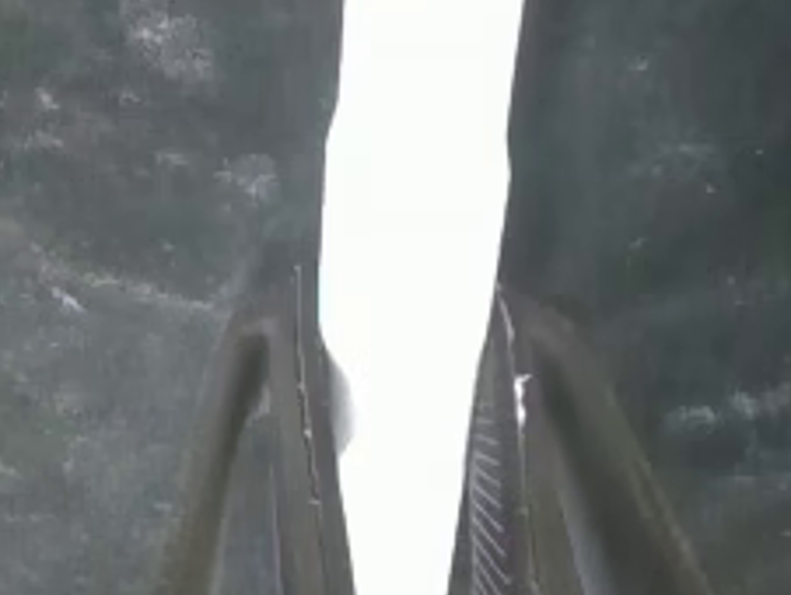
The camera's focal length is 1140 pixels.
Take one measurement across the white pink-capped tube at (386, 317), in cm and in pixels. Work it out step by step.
True span ≈ 1.7 cm
Edges: (321, 311), (488, 327)
Span in the image = sqrt((488 - 321)^2 + (327 - 311)^2) = 168 px
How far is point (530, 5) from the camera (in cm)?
9.7
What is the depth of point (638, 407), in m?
0.123
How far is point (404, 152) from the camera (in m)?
0.101
